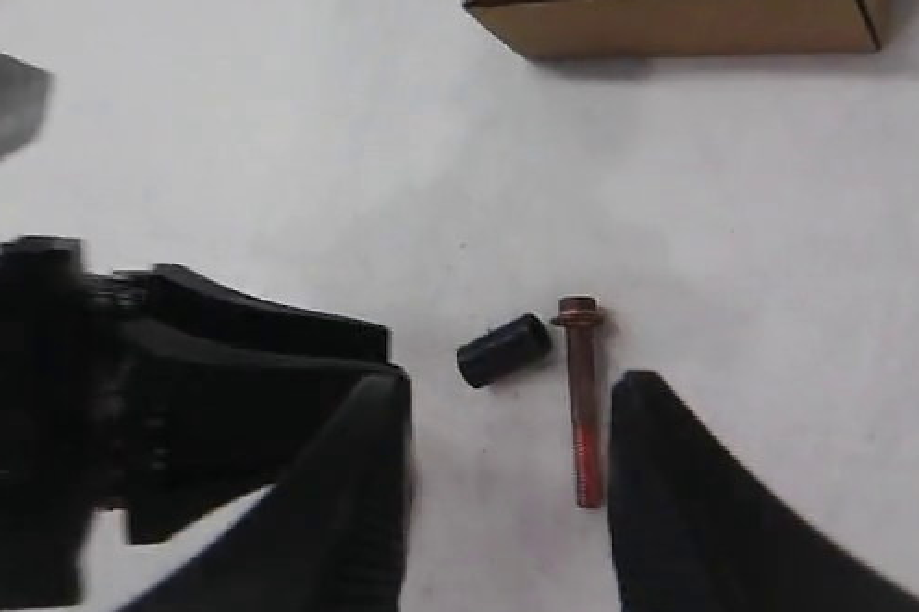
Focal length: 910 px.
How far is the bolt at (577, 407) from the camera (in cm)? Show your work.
Physical size ≈ 7.3 cm
Opposite edges: (577, 296), (577, 503)
Apparent size = 503 - 296 = 207 px
Distance from the camera = focal length * physical size / apparent size = 910 * 7.3 / 207 = 32.1 cm
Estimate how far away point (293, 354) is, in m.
0.22
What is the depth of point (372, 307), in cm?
40.3
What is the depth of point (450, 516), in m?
0.35
